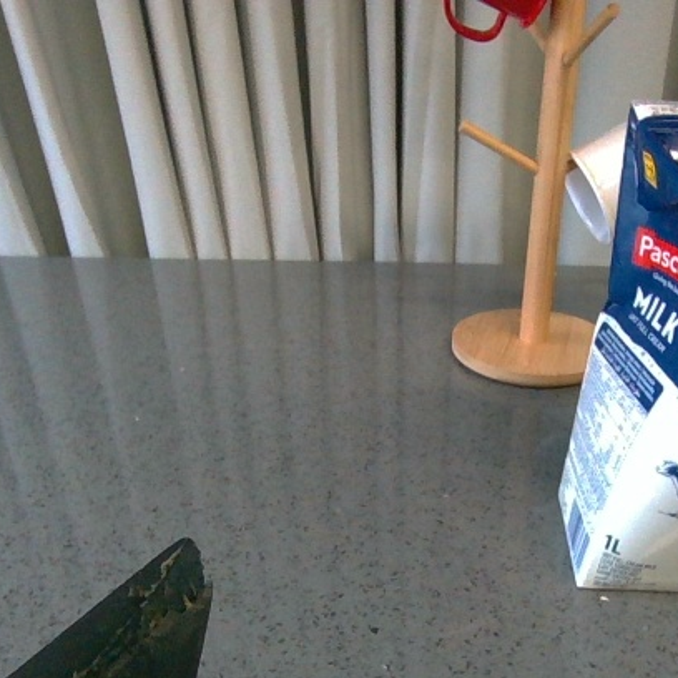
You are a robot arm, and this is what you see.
Q: how far forward along the gripper's axis is the small white cup @ x=594, y=183 relative to the finger tips
Give it in mm.
A: 369 mm
Q: Does the small white cup @ x=594, y=183 lie left or right of the jaws?
A: Right
Q: From the fingertips, how far forward (along the gripper axis) is the red mug? Give it in mm.
A: 406 mm
Q: In the end effector's frame, what's the up/down move from the current aim to the red mug? Give it in mm.
A: 72 mm up
